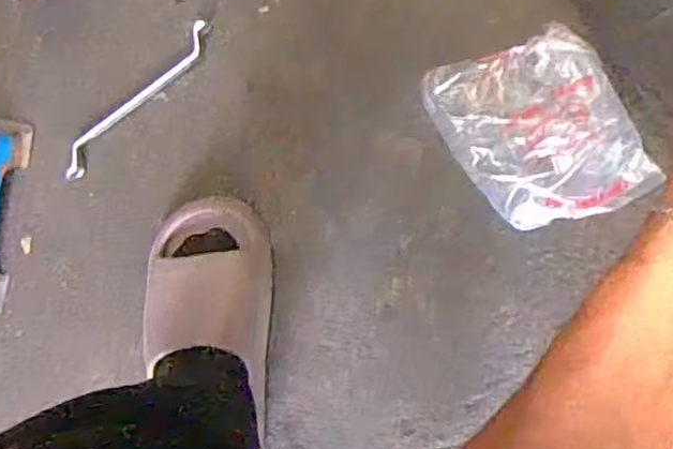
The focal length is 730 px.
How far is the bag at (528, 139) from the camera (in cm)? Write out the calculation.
Endpoints: (495, 52), (589, 216)
Real size ≈ 17.6 cm
Size in pixels = √((589 - 495)² + (216 - 52)²) = 189 px
Distance = focal length · real size / size in pixels = 730 · 17.6 / 189 = 68.0 cm
